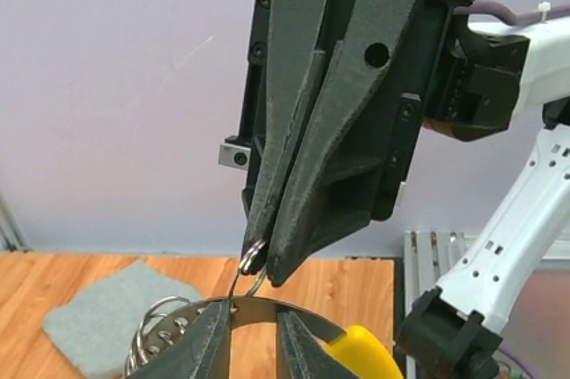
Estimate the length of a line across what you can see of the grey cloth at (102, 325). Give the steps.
Actual span ≈ 18.9 cm
Opposite edges: (67, 359), (158, 272)
Span in pixels = √((158 - 67)² + (359 - 272)²) = 126 px
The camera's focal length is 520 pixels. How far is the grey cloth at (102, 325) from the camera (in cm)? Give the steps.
Depth = focal length × actual span / span in pixels = 520 × 18.9 / 126 = 78.0 cm
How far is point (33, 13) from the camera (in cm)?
71.8
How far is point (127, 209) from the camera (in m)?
0.906
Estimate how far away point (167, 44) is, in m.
0.712
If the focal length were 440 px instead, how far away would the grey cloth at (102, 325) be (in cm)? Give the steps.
Depth = focal length × actual span / span in pixels = 440 × 18.9 / 126 = 66.0 cm
